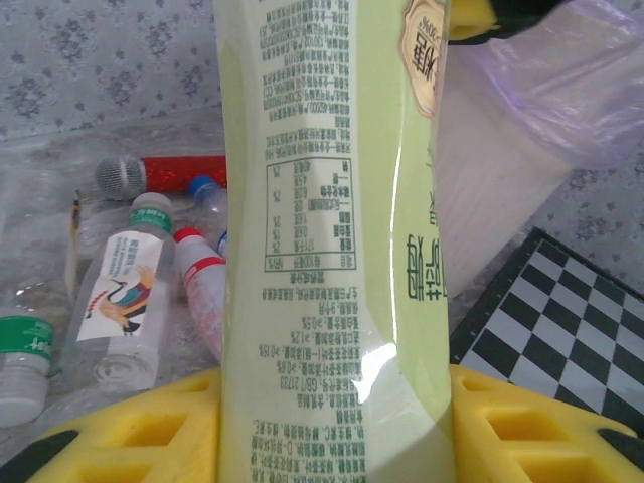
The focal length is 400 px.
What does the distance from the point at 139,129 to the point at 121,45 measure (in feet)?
0.350

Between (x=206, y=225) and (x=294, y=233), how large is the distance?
395mm

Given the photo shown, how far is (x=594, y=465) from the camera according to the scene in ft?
0.184

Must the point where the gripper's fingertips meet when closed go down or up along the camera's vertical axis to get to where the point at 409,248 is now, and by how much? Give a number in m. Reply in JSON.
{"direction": "up", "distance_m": 0.034}

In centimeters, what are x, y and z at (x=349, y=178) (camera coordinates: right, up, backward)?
(0.4, 1.1, -7.1)

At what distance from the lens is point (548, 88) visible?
28.0 centimetres

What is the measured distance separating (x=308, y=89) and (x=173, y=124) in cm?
57.6

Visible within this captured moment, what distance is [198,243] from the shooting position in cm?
37.7

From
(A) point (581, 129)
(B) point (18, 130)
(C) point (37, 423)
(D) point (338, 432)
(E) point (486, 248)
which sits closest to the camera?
(D) point (338, 432)

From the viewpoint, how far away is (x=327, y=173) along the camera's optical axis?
0.071m

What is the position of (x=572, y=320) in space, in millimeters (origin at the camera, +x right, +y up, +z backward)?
(273, -87, -436)

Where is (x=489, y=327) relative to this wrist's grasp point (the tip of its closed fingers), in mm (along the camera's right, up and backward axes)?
(161, -50, -300)

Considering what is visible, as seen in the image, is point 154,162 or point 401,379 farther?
point 154,162

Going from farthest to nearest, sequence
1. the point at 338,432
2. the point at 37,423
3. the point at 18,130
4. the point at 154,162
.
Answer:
1. the point at 18,130
2. the point at 154,162
3. the point at 37,423
4. the point at 338,432

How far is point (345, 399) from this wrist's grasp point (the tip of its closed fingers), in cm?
2.9

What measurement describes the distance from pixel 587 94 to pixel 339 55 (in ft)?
0.958

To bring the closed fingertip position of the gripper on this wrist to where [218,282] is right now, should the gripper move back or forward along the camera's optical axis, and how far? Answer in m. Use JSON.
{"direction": "forward", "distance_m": 0.238}

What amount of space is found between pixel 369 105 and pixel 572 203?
2.306 feet

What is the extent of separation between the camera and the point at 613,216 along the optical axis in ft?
2.035

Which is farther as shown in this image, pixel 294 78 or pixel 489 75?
pixel 489 75

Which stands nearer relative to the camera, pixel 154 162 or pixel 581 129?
pixel 581 129

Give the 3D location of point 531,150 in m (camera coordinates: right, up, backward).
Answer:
(0.155, 0.069, -0.296)

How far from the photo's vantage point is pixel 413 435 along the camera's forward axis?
0.068m

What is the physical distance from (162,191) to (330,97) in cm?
41.8

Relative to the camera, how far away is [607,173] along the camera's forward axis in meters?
0.605

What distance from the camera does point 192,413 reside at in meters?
0.069

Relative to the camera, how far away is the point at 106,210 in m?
0.416
